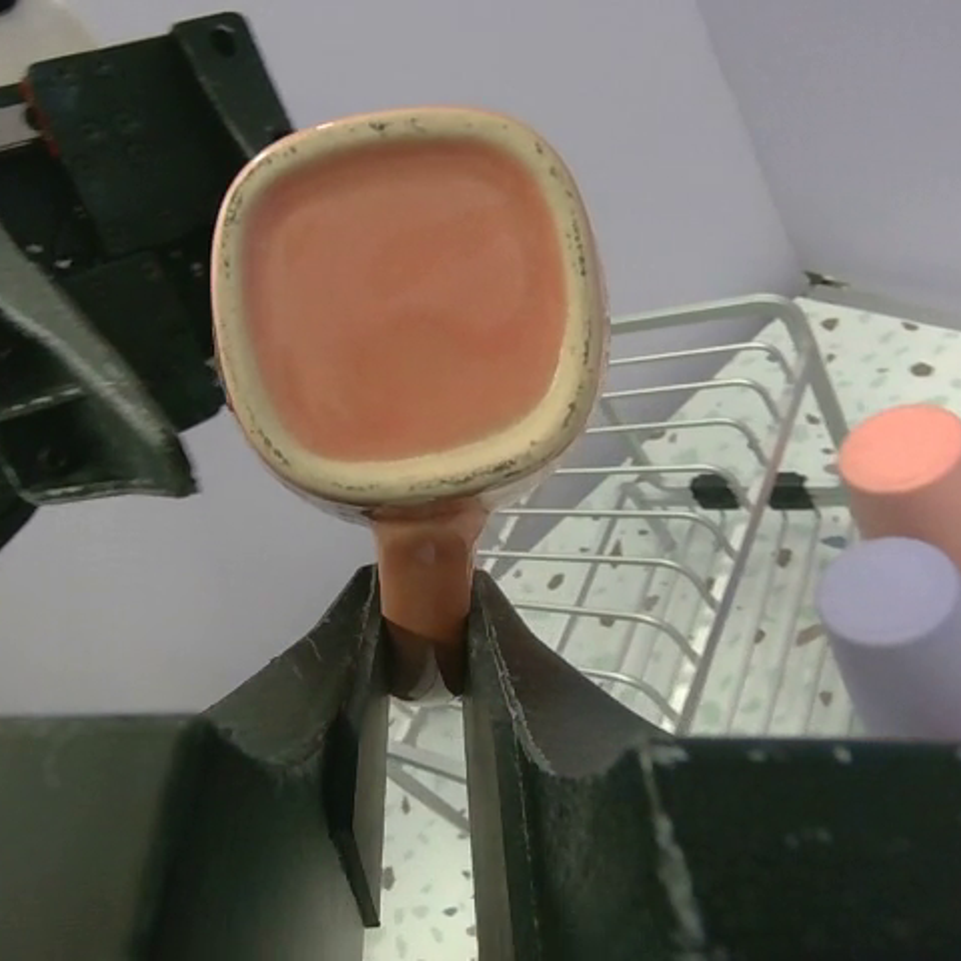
Compared with the lavender tumbler @ [931, 671], the cup @ [411, 319] is, in distance from the camera, closer.
In image terms, the vertical direction the cup @ [411, 319] must move to reach the lavender tumbler @ [931, 671] is down.
The side of the image the cup @ [411, 319] must move toward to reach the lavender tumbler @ [931, 671] is the right.
